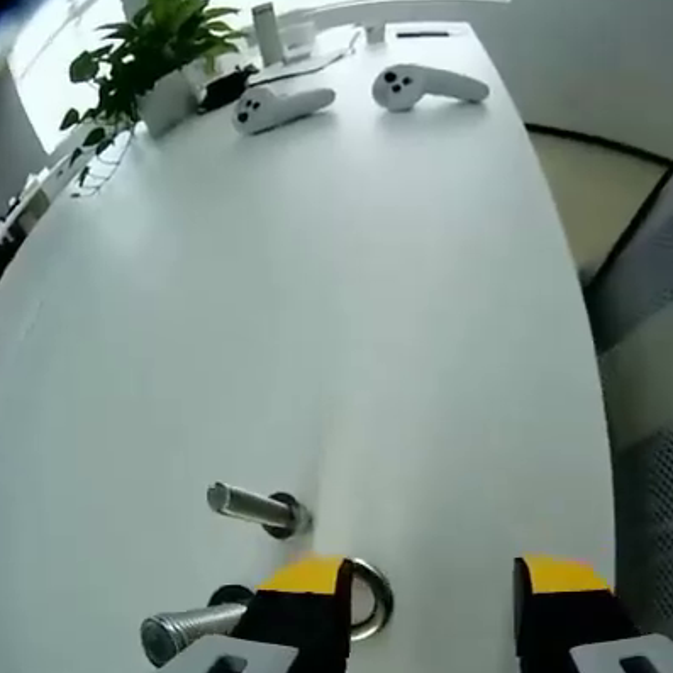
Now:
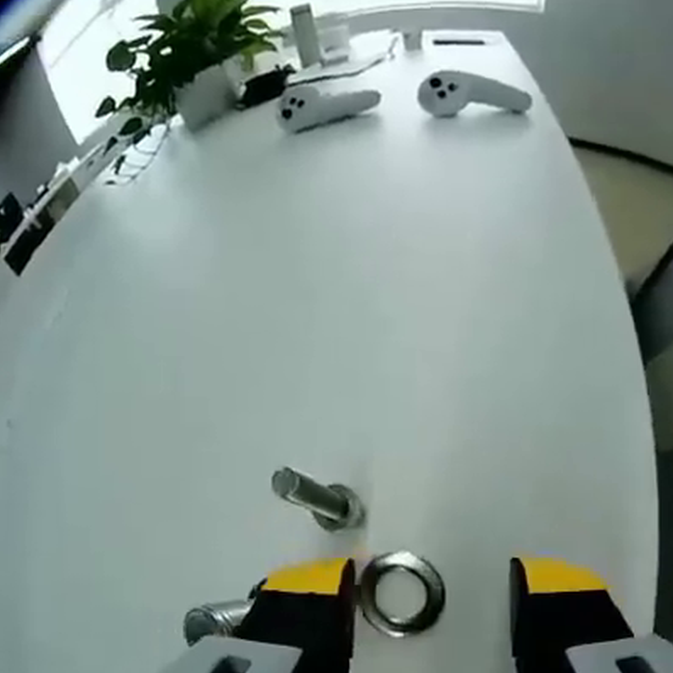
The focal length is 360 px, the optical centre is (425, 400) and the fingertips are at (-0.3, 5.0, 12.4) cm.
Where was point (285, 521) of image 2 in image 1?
[237, 530]
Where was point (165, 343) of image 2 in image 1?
[130, 355]
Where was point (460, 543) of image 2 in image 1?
[409, 547]
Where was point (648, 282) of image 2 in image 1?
[601, 270]
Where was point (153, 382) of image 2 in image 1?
[119, 396]
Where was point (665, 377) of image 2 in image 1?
[622, 366]
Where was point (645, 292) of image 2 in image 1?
[598, 281]
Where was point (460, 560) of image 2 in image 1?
[418, 564]
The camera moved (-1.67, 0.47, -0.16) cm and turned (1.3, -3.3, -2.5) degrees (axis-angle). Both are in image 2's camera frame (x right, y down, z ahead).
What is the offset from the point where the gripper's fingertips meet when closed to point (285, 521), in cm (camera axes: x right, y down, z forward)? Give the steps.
Same point in image 1: (237, 530)
Lens distortion: too large to triangulate
Depth by eye ≈ 14.9 cm
Right of the camera ≈ -6.4 cm
Down from the camera ≈ 5.5 cm
Offset = (right, down, depth) - fingertips = (-6.4, 5.5, 14.9) - (-0.3, 5.0, 12.4) = (-6.1, 0.5, 2.5) cm
If I closed now, would that point be between the fingertips? no
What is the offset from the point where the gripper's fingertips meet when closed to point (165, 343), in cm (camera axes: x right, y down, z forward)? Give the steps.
Same point in image 1: (130, 355)
Lens distortion: too large to triangulate
Depth by eye ≈ 20.2 cm
Right of the camera ≈ -18.4 cm
Down from the camera ≈ -4.0 cm
Offset = (right, down, depth) - fingertips = (-18.4, -4.0, 20.2) - (-0.3, 5.0, 12.4) = (-18.1, -9.0, 7.8) cm
If I closed now, would that point be between the fingertips? no
